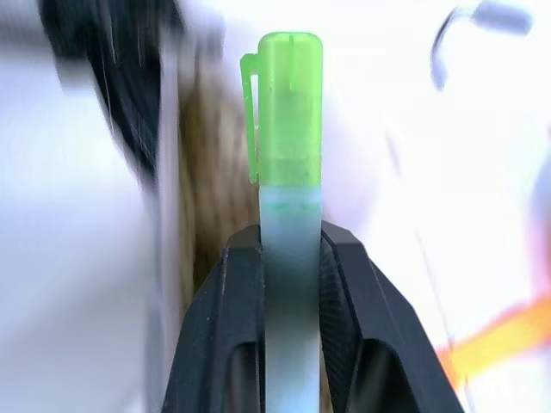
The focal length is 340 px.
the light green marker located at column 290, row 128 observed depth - 79 mm
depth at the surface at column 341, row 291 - 68 mm
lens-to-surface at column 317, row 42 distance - 78 mm
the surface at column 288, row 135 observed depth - 80 mm
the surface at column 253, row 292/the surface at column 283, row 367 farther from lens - the surface at column 283, row 367
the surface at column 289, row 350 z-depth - 86 mm
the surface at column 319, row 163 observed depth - 82 mm
